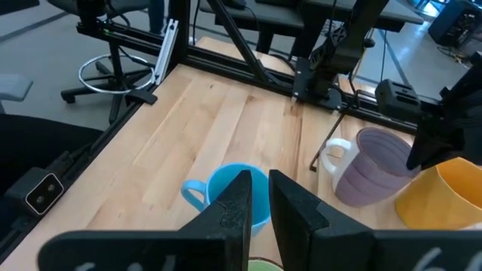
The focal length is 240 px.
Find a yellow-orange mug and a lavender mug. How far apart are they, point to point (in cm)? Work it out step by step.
Yellow-orange mug: pixel (444, 191), depth ≈ 30.5 cm
Lavender mug: pixel (370, 177), depth ≈ 31.5 cm
Difference across the image ≈ 9.1 cm
Depth difference = 31.5 - 30.5 = 1.0 cm
Straight-line distance = sqrt(difference across the image^2 + depth difference^2) = sqrt(9.1^2 + 1.0^2) = 9.2 cm
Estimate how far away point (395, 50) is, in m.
3.407
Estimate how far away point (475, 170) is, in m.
0.335
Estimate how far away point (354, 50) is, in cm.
49.9
